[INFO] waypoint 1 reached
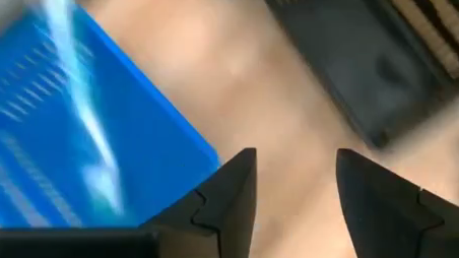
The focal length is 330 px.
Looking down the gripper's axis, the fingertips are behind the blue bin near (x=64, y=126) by 12.1 centimetres.
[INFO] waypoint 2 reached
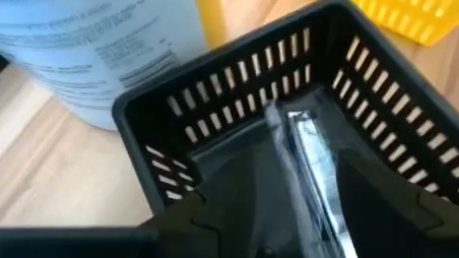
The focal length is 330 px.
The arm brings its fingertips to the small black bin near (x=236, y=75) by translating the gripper 2.5 centimetres to the left, 1.8 centimetres up and 5.1 centimetres forward.
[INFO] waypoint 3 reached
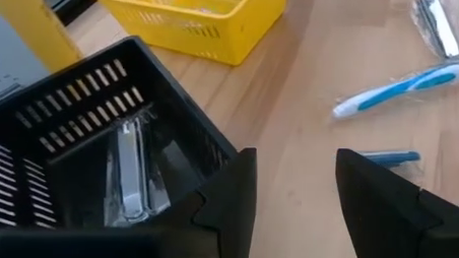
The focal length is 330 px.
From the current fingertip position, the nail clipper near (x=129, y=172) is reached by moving 9.7 centimetres to the left, 5.2 centimetres down and 8.2 centimetres forward.
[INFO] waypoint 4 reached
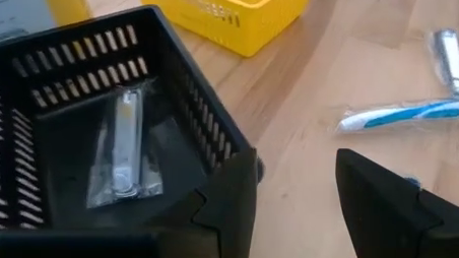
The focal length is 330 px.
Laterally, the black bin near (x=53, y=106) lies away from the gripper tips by 15.6 centimetres to the left.
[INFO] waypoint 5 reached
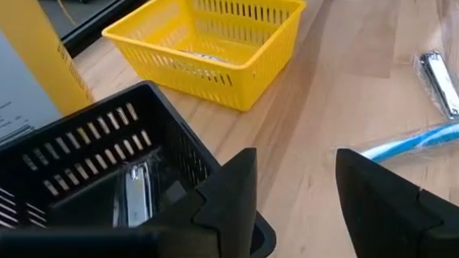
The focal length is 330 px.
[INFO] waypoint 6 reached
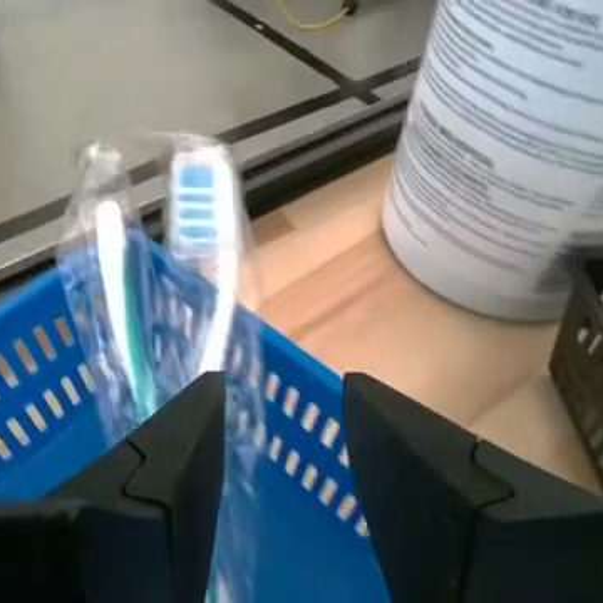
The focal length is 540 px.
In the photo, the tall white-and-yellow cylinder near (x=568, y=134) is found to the right of the gripper.
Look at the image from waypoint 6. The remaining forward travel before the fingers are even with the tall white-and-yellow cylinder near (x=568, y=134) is 7.1 centimetres.
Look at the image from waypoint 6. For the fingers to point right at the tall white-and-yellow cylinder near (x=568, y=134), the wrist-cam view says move up.
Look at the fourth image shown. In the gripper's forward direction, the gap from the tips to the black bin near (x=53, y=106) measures 11.0 centimetres.
